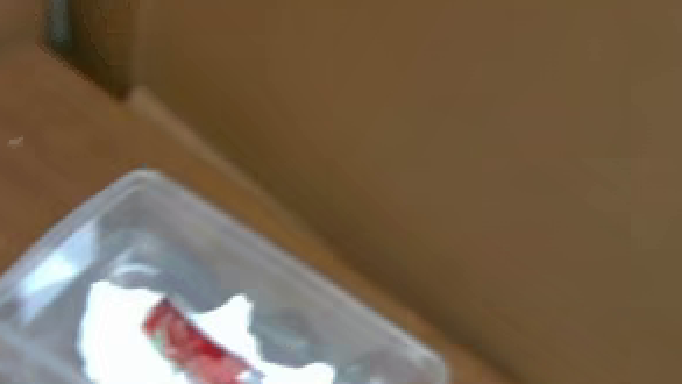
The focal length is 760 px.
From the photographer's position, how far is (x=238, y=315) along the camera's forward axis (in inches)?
28.02

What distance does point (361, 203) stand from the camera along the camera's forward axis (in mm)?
771

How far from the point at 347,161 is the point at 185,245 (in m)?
0.169

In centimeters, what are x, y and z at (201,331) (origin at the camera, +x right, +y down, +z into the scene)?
(-11.8, 12.2, 68.0)

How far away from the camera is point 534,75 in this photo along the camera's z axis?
0.586 metres

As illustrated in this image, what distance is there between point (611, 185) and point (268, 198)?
14.99 inches

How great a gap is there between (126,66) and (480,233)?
0.412m

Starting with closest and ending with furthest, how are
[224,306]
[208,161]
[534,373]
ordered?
[224,306]
[534,373]
[208,161]

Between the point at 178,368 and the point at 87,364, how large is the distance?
0.226 ft

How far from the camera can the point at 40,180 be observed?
0.760 meters

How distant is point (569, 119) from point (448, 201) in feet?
0.512

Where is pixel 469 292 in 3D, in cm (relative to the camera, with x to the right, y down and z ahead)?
(13.1, 10.2, 75.8)

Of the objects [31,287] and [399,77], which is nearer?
[31,287]

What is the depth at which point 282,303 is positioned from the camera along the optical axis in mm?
706

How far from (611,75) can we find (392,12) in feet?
0.608

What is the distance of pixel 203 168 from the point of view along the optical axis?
0.833 m

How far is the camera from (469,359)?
794mm

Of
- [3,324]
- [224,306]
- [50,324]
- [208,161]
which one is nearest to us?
[3,324]

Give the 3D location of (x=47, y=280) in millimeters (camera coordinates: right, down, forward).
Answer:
(-220, 70, 626)

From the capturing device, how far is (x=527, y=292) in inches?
28.09

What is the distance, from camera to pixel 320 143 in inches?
29.78

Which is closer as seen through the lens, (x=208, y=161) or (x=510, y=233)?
(x=510, y=233)
